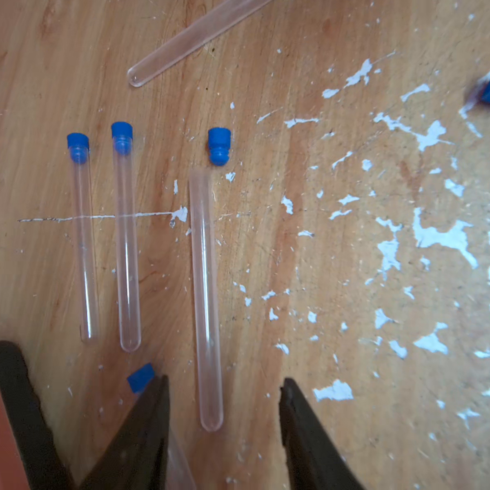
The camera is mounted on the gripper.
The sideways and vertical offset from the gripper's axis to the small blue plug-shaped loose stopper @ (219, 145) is 6 mm to the left and 56 mm up.
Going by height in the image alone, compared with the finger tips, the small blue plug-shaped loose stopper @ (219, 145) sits higher.
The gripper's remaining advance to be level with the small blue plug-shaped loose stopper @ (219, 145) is 128 mm.
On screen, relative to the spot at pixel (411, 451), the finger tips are higher.
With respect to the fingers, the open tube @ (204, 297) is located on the left.
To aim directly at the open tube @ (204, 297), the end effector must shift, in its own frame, down.
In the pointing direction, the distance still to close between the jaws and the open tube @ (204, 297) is 82 mm.
